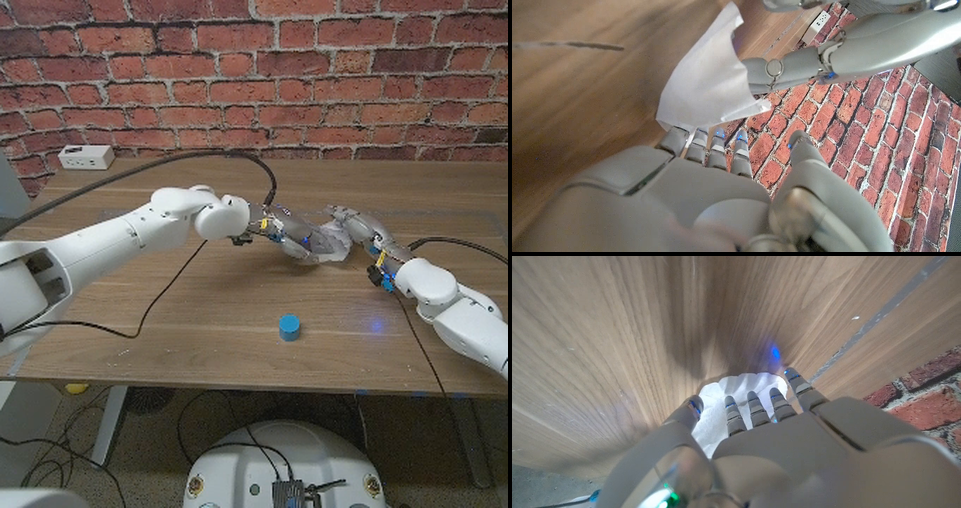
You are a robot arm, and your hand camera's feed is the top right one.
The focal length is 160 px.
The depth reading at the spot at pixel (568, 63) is 0.062 m.
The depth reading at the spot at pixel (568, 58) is 0.061 m.
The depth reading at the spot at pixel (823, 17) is 0.698 m.
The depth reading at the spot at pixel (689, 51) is 0.118 m.
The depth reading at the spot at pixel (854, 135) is 0.625 m.
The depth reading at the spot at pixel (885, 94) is 0.719 m.
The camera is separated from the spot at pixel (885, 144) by 0.637 m.
